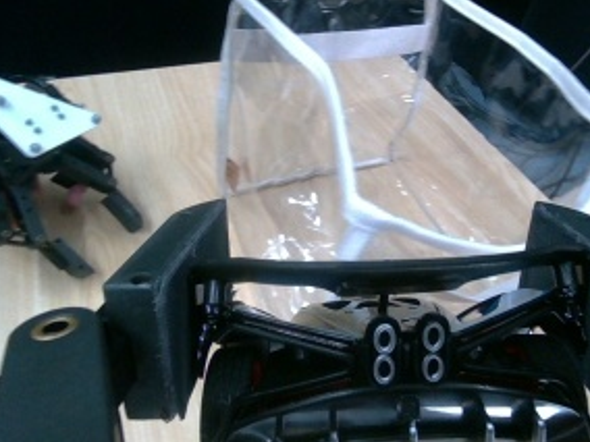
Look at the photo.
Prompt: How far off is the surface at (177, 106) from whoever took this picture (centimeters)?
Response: 57.4 cm.

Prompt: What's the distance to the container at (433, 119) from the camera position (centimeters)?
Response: 59.2 cm.

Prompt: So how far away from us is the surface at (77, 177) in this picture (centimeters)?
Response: 40.1 cm.

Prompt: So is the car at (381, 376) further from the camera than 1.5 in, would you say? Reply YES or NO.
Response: YES.

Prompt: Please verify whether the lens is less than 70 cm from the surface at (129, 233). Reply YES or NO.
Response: YES.

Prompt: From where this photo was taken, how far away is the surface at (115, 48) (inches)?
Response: 54.4 in.

